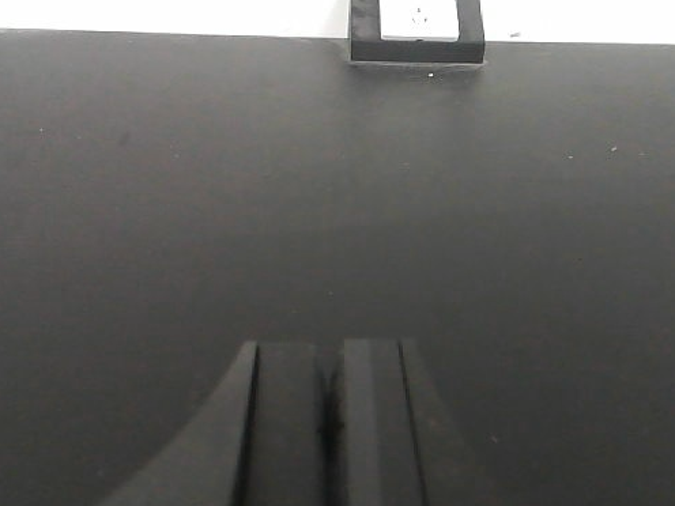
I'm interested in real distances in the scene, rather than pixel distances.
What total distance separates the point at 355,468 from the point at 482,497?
0.051 feet

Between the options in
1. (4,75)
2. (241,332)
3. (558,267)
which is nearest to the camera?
(241,332)

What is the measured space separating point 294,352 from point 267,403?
0.013m

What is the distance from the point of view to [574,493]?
0.281 meters

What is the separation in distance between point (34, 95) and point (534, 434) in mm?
532

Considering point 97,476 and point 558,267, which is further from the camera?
point 558,267

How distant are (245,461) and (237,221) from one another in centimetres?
36.8

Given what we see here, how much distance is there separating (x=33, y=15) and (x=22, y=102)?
0.748ft

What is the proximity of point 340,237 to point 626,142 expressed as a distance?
0.948 feet

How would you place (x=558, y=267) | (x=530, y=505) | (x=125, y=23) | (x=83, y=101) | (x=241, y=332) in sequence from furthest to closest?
1. (x=125, y=23)
2. (x=83, y=101)
3. (x=558, y=267)
4. (x=241, y=332)
5. (x=530, y=505)

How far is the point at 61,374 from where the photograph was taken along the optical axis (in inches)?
12.84

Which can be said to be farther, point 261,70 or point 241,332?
point 261,70

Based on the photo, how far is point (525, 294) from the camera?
391mm

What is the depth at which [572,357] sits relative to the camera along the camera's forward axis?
349 mm

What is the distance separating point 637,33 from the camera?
794 mm

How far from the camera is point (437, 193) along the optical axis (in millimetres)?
486

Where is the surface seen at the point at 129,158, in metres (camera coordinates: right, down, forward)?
(-0.162, -0.074, 0.517)

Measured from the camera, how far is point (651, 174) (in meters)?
0.521

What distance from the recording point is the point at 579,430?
309 millimetres

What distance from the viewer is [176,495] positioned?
78 mm

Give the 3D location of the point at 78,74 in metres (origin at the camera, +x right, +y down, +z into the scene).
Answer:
(-0.261, -0.180, 0.665)

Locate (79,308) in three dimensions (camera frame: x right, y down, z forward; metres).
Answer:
(-0.141, 0.030, 0.368)
